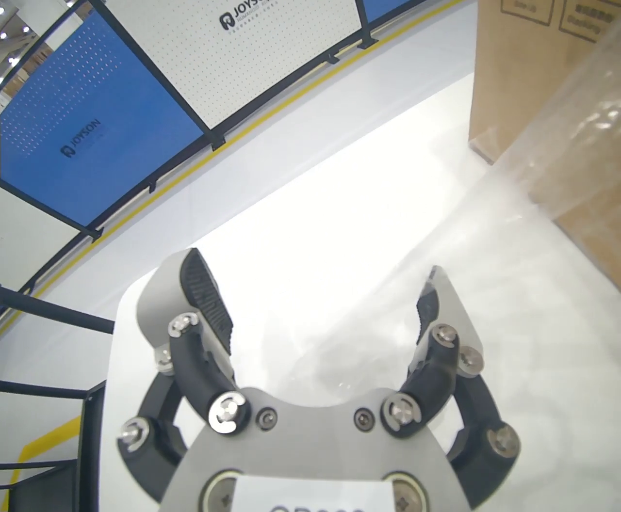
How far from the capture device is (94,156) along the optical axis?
5.383 ft

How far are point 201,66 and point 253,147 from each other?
0.64 metres

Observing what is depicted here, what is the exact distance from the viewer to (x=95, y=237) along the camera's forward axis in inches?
81.55

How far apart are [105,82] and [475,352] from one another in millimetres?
2239

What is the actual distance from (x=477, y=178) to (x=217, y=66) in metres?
2.04

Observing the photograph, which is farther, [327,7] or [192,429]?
[327,7]

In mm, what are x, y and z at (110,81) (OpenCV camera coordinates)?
(-1331, -1128, 1378)

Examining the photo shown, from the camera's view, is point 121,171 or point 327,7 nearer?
point 327,7

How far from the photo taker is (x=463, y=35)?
4.435 ft

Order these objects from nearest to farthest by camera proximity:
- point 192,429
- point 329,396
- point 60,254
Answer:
point 329,396
point 192,429
point 60,254

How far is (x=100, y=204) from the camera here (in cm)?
191.1

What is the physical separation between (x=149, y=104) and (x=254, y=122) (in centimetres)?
74.5

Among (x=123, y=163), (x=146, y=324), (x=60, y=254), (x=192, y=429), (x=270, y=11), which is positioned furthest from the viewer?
(x=60, y=254)

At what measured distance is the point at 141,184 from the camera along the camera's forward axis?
1930 mm

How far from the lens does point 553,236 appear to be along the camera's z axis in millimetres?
145

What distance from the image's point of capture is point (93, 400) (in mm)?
587

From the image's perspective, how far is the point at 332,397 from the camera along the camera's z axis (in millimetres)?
154

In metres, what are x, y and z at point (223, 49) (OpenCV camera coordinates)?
(-0.631, -1.413, 1.502)

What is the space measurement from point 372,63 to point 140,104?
5.444 feet

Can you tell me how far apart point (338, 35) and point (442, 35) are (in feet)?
2.48

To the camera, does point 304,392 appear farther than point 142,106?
No

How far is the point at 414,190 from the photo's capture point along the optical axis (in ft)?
0.66

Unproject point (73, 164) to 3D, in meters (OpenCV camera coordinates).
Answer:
(-1.822, -0.689, 1.617)
